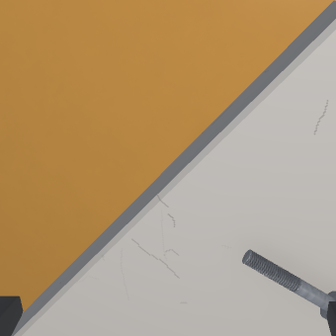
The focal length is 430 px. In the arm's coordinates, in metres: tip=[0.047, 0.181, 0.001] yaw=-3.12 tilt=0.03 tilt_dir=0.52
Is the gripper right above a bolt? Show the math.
Bolt: at (292, 282)
Going straight down, the gripper lands at: (193, 202)
Offset right in the image ≈ 0.036 m
Offset up in the image ≈ -0.028 m
Image right, in the arm's axes = (cos(yaw), sin(yaw)) = (cos(-3.12), sin(-3.12)) = (-1.000, -0.022)
Image up, in the arm's axes = (-sin(yaw), cos(yaw)) = (0.022, -1.000)
Move = offset right × image right + offset up × image up = 0.036 × (-1.000, -0.022) + (-0.028) × (0.022, -1.000) = (-0.037, 0.027) m
Target = tip + move = (0.047, 0.181) + (-0.037, 0.027) = (0.010, 0.208) m
Distance to move = √((-0.037)² + 0.027²) = 0.046 m
Lined up (within 0.02 m)? 0.046 ≥ 0.02, so no
